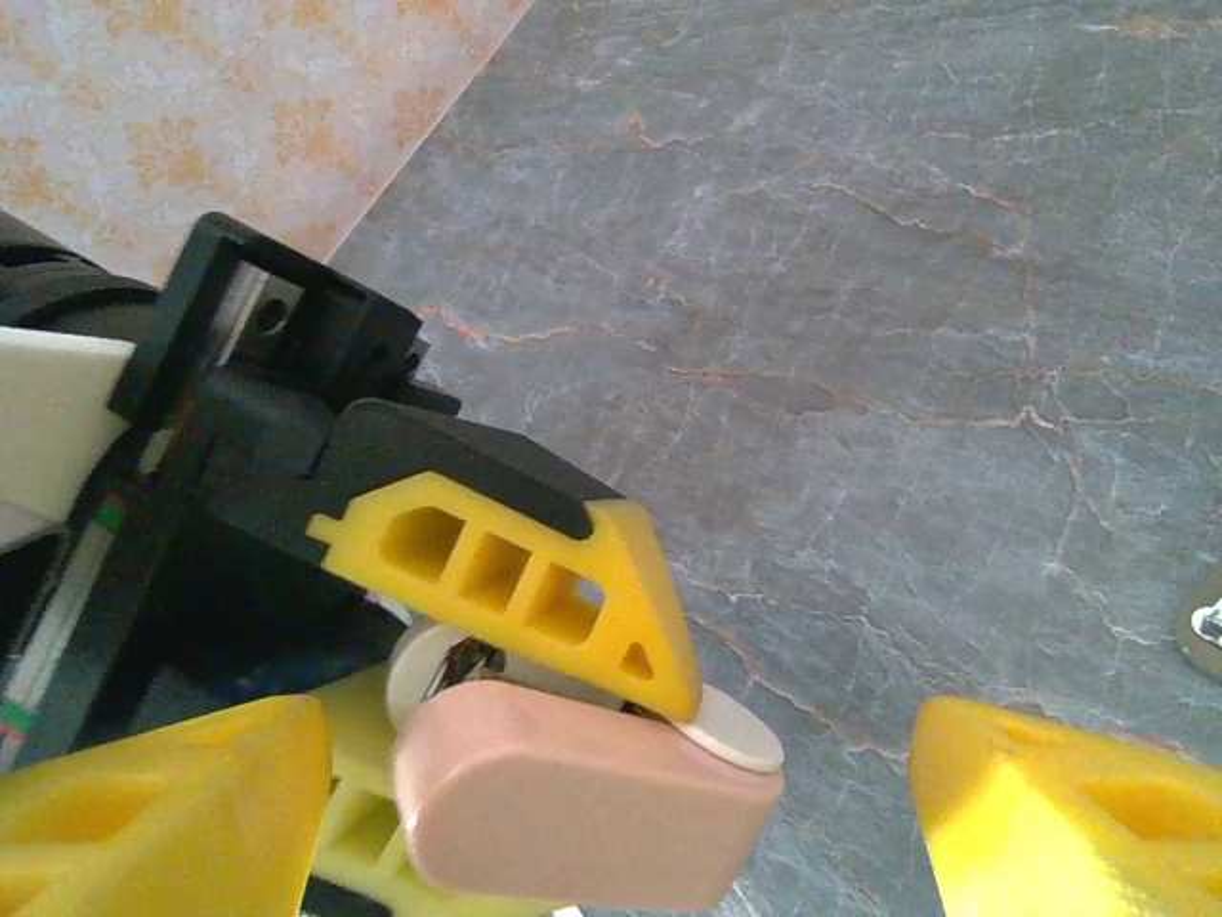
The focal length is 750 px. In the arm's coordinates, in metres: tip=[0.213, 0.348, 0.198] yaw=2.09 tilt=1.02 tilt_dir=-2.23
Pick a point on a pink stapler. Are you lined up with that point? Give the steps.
Pink stapler: pixel (583, 805)
Going straight down, the gripper lands at: (686, 743)
Error right in the picture ≈ -0.009 m
Error up in the picture ≈ -0.008 m
Picture right, in the arm's axes = (cos(yaw), sin(yaw)) = (cos(2.09), sin(2.09)) = (-0.496, 0.868)
Picture up, in the arm's axes = (-sin(yaw), cos(yaw)) = (-0.868, -0.496)
Move = error right · picture right + error up · picture up = -0.009 · (-0.496, 0.868) + (-0.008) · (-0.868, -0.496) = (0.011, -0.004) m
Goal = tip + move = (0.213, 0.348) + (0.011, -0.004) = (0.224, 0.344) m
Length of the move = √(0.011² + (-0.004)²) = 0.012 m
Lined up (within 0.02 m)? 0.012 < 0.02, so yes
